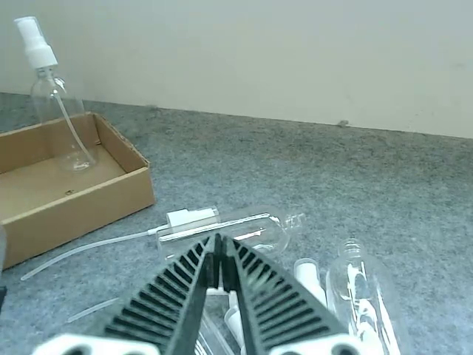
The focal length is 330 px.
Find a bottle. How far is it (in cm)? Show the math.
Position in the image: (69, 131)
Edge pixels: (31, 16), (82, 170)
Apparent size = sqrt((82 - 31)^2 + (170 - 16)^2) = 162 px
Real size: about 15.0 cm
Distance from the camera = focal length * real size / apparent size = 330 * 15.0 / 162 = 30.6 cm
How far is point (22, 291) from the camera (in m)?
0.238
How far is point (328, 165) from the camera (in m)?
0.362
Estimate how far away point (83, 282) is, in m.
0.244
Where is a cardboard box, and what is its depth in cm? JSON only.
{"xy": [52, 205], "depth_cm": 24.9}
